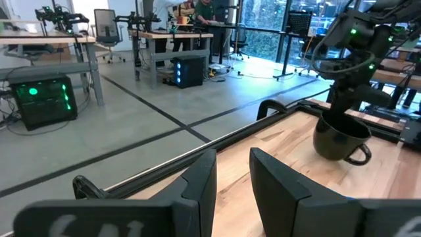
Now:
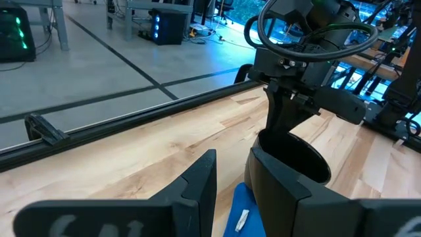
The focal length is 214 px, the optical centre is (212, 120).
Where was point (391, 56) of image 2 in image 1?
[419, 66]
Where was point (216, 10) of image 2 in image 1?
[232, 49]
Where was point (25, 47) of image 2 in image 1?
[69, 107]
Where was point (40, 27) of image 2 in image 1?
[81, 89]
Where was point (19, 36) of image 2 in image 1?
[64, 99]
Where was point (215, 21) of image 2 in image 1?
[232, 58]
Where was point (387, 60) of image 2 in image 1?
[417, 71]
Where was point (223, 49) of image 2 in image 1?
[243, 83]
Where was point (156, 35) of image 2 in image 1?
[178, 80]
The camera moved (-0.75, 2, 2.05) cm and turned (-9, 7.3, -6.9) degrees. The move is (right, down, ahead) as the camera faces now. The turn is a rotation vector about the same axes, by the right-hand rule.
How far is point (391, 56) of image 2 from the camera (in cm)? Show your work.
Match in image 1: (419, 66)
Lens distortion: small
With the camera's turn undone = (419, 66) rotated by (9, -7.3, 6.9) degrees = (385, 59)
Disparity in x = 385 - 391 = -6 px, too small to triangulate
Depth by eye: about 177.3 cm
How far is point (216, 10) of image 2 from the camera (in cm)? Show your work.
Match in image 1: (232, 49)
Lens distortion: small
With the camera's turn undone = (232, 49) rotated by (9, -7.3, 6.9) degrees = (216, 11)
Disparity in y = 11 - 10 = 1 px, too small to triangulate
Depth by eye: about 557.4 cm
